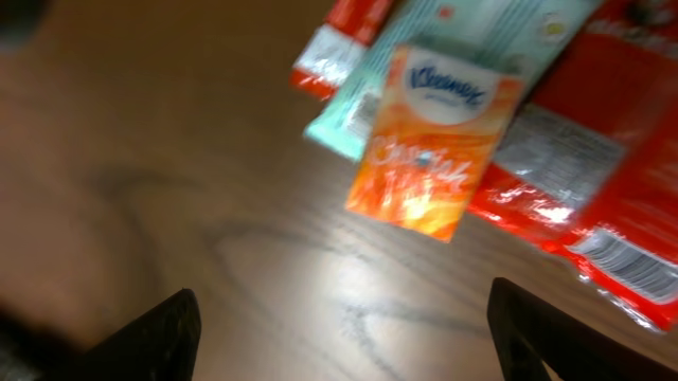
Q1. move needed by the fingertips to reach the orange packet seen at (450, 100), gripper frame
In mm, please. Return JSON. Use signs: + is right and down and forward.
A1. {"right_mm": 44, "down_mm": -48, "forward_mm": 62}

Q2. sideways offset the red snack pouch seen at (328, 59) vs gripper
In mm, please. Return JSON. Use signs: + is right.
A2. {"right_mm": -4}

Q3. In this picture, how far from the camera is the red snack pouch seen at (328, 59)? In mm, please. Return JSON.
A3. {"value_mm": 181}

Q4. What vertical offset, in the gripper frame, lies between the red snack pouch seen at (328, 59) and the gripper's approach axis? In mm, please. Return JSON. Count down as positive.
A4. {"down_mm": -58}

